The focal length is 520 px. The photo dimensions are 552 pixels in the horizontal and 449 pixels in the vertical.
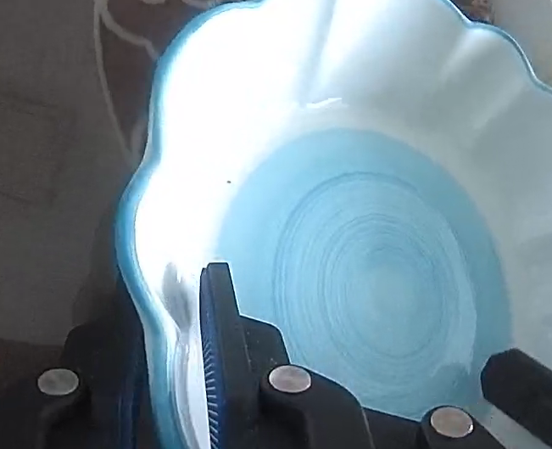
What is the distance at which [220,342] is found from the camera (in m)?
0.091

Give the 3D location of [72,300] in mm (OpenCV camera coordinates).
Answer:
(-54, 22, 134)

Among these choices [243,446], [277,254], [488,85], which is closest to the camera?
[243,446]

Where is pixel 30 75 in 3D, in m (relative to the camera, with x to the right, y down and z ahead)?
(-0.077, -0.046, 0.147)

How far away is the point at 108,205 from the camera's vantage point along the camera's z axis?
0.479 ft

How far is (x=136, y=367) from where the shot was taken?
87mm

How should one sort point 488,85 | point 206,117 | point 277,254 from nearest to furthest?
point 206,117, point 277,254, point 488,85

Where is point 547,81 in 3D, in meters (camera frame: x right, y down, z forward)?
(0.122, -0.057, 0.202)

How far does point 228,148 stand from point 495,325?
0.377ft

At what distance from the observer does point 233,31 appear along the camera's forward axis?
120 millimetres

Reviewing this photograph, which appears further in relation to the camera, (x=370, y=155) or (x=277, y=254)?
(x=370, y=155)

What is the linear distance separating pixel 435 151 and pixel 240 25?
0.312 ft

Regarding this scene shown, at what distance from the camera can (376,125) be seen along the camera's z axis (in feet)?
0.582

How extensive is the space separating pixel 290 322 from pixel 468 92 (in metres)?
0.102

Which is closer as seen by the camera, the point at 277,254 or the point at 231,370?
the point at 231,370

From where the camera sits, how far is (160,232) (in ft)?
0.315

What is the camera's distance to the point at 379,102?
17.5 cm

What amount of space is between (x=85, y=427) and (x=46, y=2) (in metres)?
0.146

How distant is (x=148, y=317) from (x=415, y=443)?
50mm

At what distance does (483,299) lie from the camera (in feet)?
0.582

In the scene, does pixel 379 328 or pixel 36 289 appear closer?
pixel 36 289

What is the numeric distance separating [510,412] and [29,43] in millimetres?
188

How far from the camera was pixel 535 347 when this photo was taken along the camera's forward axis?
16.9 cm
